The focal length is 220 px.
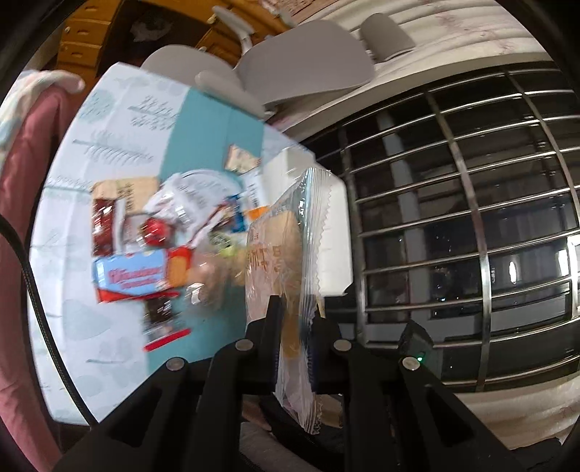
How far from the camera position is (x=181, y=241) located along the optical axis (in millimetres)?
333

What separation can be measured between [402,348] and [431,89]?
83.1cm

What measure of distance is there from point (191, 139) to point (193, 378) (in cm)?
44.1

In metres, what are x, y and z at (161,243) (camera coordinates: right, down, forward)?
(-0.190, -0.005, 0.296)

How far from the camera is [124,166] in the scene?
27.9 cm

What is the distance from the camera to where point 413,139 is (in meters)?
0.59

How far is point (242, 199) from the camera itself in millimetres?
427

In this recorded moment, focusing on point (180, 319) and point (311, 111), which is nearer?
point (180, 319)

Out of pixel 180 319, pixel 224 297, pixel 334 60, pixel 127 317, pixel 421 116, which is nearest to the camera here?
pixel 127 317

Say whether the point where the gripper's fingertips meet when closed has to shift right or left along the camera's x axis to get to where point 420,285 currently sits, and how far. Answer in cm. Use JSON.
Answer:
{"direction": "right", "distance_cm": 37.8}

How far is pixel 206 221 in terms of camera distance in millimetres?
337

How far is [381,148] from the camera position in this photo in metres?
0.68

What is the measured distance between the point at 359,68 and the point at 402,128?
0.855ft

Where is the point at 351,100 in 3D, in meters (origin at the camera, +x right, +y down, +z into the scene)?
(0.185, -0.431, 0.537)

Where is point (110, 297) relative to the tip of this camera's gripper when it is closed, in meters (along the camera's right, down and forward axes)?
(-0.234, 0.032, 0.090)

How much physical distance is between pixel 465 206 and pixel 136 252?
0.74 metres

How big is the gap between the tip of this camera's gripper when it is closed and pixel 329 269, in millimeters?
494

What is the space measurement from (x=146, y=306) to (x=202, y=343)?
0.12 meters

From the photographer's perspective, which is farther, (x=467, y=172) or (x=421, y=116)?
(x=421, y=116)

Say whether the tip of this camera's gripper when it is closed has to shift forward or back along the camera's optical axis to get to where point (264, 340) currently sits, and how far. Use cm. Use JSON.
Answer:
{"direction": "back", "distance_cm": 5.0}

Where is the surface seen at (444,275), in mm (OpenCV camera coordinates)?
(431, 78, 505)

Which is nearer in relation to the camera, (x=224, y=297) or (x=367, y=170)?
(x=224, y=297)

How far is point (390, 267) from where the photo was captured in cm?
62.0

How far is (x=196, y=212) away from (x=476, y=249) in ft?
2.15

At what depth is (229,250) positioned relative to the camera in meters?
0.40

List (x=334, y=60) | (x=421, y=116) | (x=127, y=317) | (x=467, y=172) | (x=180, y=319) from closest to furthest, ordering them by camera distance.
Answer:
(x=127, y=317) → (x=180, y=319) → (x=467, y=172) → (x=334, y=60) → (x=421, y=116)

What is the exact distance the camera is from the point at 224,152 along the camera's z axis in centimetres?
44.0
